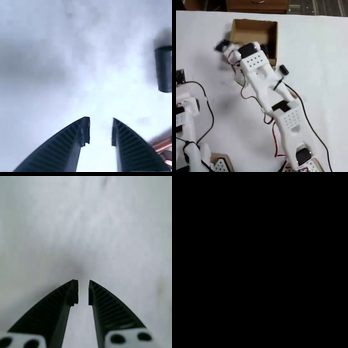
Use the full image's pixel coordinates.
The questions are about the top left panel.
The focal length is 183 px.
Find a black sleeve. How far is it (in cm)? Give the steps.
Location: (167, 68)
Opposite edges: (166, 46), (169, 92)
Size in pixels = sqrt((169 - 166)^2 + (92 - 46)^2) = 46 px
Physical size: about 3.6 cm
Distance = focal length * physical size / size in pixels = 183 * 3.6 / 46 = 14.3 cm
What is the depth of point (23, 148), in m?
0.193
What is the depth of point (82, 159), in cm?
19.7
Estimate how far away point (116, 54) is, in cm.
15.4
